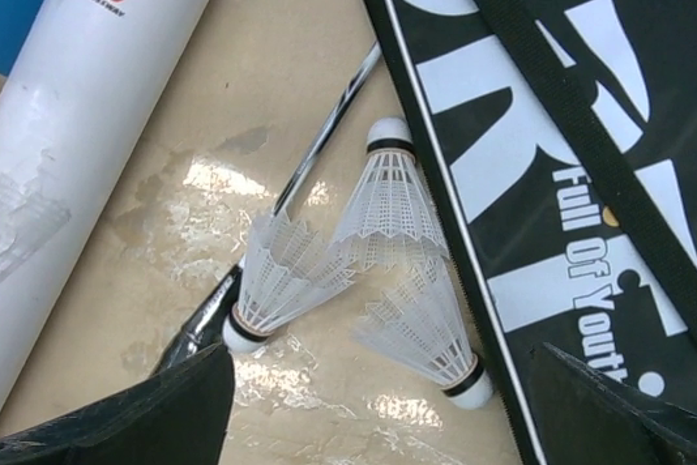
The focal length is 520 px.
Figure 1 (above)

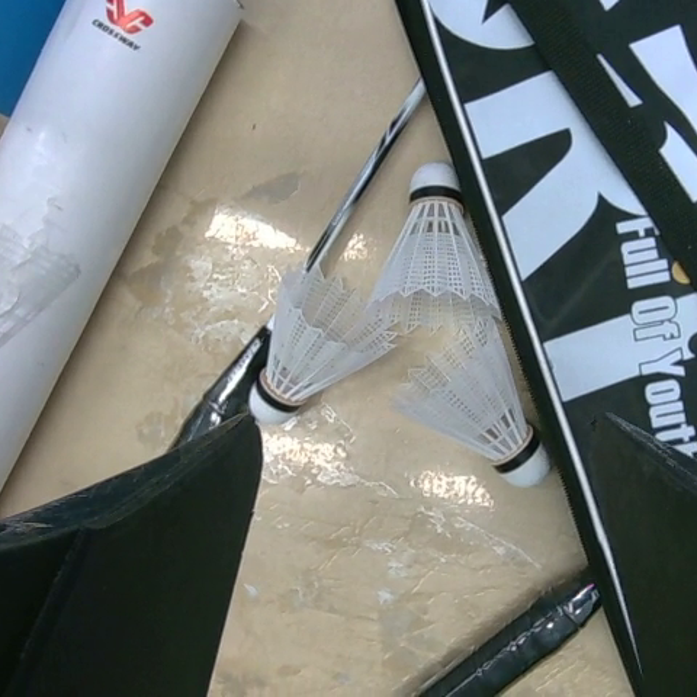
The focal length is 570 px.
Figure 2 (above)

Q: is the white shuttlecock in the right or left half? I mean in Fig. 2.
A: left
